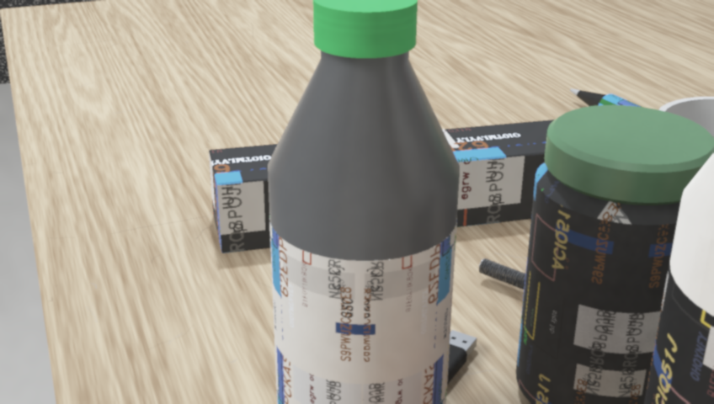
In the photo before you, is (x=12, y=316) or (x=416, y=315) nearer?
(x=416, y=315)

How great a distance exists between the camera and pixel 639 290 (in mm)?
321

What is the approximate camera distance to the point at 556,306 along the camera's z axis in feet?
1.11

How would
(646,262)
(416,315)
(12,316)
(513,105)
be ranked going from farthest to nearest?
(12,316)
(513,105)
(646,262)
(416,315)

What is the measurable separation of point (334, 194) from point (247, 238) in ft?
0.73

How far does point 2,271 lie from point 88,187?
1.63 metres

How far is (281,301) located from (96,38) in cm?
58.7

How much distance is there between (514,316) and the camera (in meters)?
0.43

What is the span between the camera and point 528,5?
92.4 centimetres

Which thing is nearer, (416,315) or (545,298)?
(416,315)

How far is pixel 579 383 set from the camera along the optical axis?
343mm

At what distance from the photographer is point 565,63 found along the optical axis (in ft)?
2.50

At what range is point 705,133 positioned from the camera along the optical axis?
328 mm

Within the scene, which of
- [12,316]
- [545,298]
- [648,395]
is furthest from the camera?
[12,316]

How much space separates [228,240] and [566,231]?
0.21 metres

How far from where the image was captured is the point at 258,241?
481 mm

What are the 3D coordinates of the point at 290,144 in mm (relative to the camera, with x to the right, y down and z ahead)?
(-20, -17, 275)

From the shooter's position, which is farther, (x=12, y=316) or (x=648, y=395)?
(x=12, y=316)

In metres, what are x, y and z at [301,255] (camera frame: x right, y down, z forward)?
(-0.017, 0.016, 0.278)

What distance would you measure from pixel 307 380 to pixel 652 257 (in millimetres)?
123

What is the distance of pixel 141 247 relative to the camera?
0.49m

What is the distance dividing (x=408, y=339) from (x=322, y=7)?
104 millimetres

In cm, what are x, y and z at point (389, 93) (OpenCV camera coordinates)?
(0.9, -3.1, 26.5)
